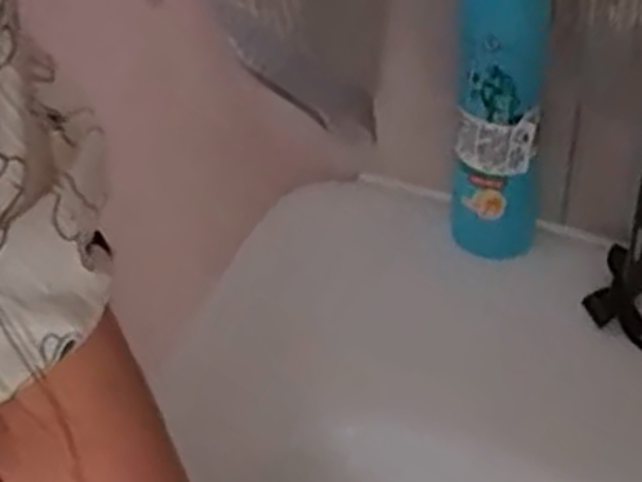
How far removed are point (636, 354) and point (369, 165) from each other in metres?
0.19

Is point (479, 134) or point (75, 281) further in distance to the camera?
point (479, 134)

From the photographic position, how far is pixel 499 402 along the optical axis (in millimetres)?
509

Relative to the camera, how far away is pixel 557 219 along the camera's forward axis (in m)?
0.57

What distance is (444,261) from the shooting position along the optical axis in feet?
1.88

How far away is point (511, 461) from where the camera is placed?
48.6 centimetres

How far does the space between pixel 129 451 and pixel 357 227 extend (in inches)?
10.18

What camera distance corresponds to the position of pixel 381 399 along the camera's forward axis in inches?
20.13

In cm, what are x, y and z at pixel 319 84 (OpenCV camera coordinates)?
(-0.1, -7.3, 47.1)

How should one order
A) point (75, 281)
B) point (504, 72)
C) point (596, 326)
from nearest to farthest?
point (75, 281), point (504, 72), point (596, 326)

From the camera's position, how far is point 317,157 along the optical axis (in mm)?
604

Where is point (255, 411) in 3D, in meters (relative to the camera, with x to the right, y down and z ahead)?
(-0.032, 0.084, 0.506)

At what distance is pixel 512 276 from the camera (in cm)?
56.2

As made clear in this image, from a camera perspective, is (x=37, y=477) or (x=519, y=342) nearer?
(x=37, y=477)

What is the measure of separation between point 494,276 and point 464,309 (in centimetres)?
2.9

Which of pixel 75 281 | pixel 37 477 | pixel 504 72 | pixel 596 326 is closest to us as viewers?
pixel 75 281

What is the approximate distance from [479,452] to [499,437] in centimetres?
1.3

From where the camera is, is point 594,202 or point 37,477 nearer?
point 37,477

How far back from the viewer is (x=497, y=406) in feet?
1.67

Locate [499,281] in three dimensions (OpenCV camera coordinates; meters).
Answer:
(0.099, 0.022, 0.561)

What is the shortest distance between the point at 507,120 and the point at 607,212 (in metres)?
0.10

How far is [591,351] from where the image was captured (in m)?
0.52

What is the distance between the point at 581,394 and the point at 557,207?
11.7cm
